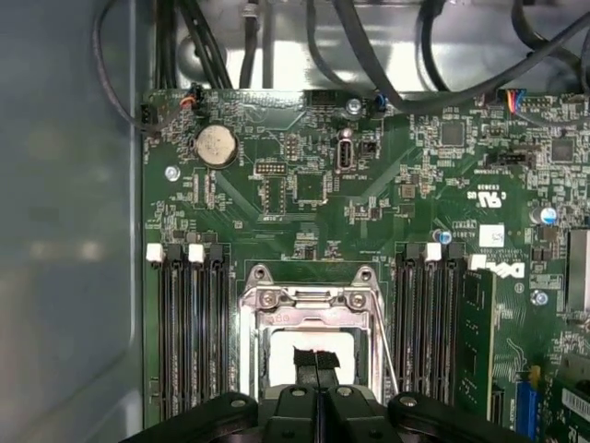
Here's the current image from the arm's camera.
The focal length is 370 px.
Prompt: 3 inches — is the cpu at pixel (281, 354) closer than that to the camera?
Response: no

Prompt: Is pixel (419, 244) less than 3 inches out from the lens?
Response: no

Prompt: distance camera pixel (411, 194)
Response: about 7.5 inches

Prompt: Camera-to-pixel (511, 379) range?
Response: about 7.8 inches

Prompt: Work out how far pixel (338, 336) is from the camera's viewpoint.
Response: about 7.4 inches

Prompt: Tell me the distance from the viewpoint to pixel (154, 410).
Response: about 7.8 inches

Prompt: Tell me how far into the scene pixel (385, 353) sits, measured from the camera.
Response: about 7.7 inches

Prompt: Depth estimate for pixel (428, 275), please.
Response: about 7.6 inches

